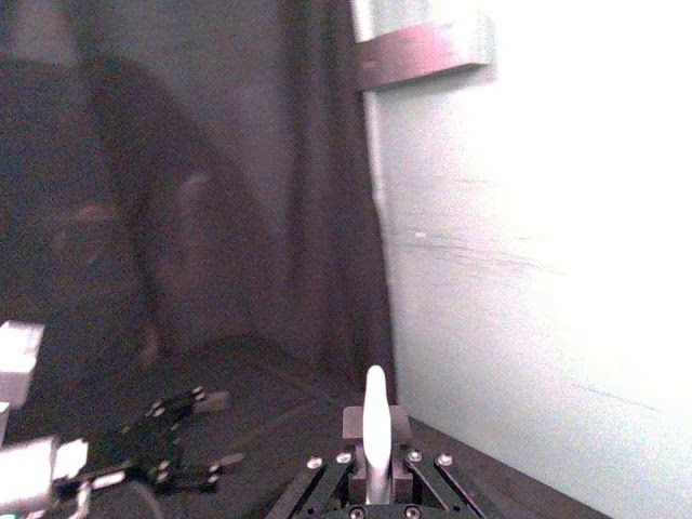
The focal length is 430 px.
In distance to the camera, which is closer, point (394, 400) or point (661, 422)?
point (661, 422)

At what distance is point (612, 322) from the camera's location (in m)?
0.651

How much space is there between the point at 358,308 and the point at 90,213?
560 mm

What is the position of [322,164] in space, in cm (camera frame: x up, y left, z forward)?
(19.9, 4.7, 89.0)

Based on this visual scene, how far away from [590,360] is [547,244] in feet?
0.658

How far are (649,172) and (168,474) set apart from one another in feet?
2.221

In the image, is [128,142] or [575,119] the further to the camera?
[128,142]

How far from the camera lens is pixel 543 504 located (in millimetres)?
424

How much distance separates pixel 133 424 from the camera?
1.327 feet

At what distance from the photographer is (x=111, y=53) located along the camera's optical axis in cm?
70.4

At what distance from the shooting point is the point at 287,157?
2.847 feet

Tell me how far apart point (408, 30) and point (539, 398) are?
700 mm

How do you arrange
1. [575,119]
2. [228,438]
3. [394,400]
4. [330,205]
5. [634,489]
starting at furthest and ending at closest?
1. [394,400]
2. [330,205]
3. [634,489]
4. [575,119]
5. [228,438]

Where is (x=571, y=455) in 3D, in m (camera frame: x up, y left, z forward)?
(-0.347, -0.402, 0.749)

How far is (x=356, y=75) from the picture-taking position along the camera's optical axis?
0.861 m

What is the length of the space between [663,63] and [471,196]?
32.5 centimetres

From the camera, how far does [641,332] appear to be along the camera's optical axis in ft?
2.049

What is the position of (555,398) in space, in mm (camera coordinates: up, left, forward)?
(-245, -372, 748)

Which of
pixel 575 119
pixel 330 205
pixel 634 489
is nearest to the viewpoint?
pixel 575 119

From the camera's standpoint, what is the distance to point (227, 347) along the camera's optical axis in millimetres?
871

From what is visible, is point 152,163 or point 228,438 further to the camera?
point 152,163

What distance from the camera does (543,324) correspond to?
733mm

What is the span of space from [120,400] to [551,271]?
753 millimetres
